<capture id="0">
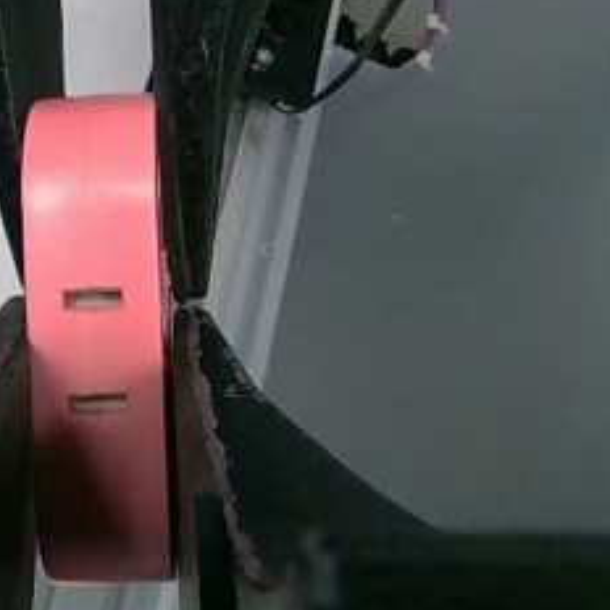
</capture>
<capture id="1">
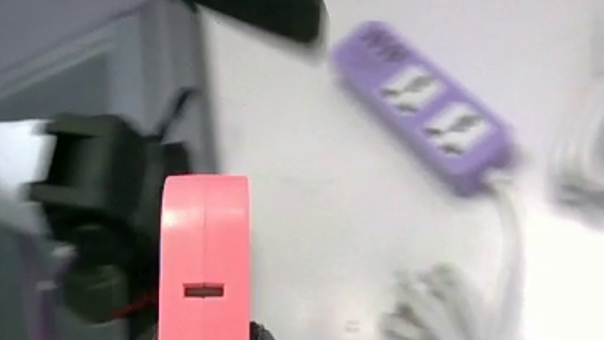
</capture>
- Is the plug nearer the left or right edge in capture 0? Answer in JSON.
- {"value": "left"}
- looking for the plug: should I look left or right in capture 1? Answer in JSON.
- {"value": "left"}
